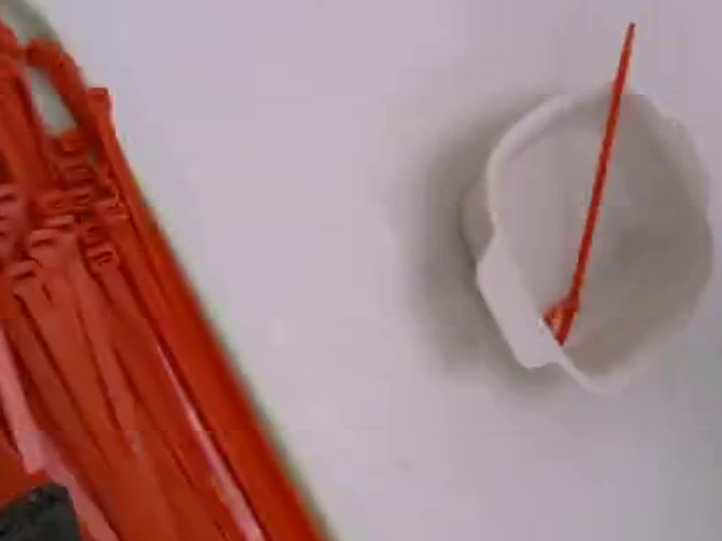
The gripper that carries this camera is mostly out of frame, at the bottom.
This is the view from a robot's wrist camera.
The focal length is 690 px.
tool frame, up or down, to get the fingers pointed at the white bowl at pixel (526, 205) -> down
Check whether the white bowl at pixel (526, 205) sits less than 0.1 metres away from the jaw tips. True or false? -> false
